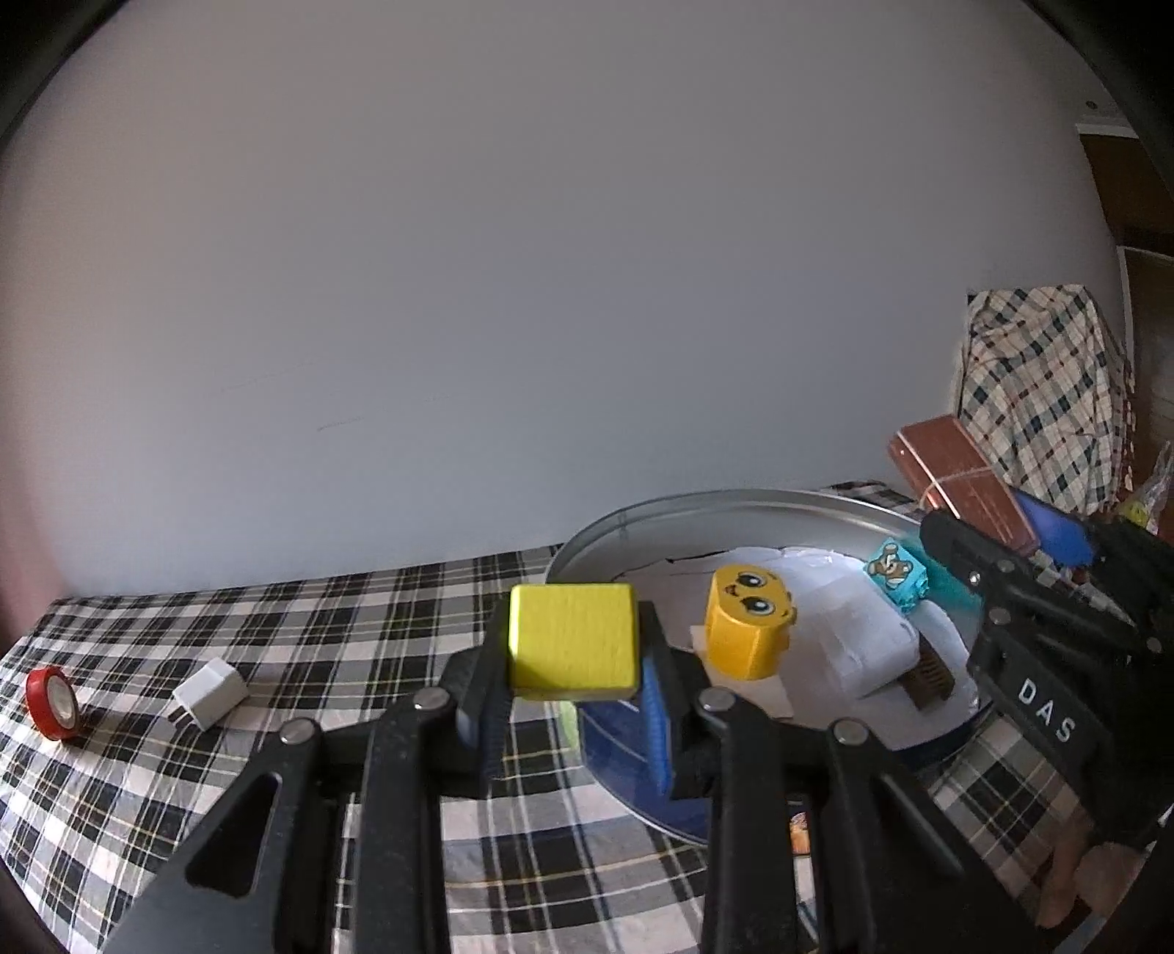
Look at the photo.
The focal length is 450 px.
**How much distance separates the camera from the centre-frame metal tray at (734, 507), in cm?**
32.9 cm

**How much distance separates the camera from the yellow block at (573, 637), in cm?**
9.5 cm

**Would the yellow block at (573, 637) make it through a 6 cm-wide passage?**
yes

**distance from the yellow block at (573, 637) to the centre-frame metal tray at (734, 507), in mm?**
267 mm

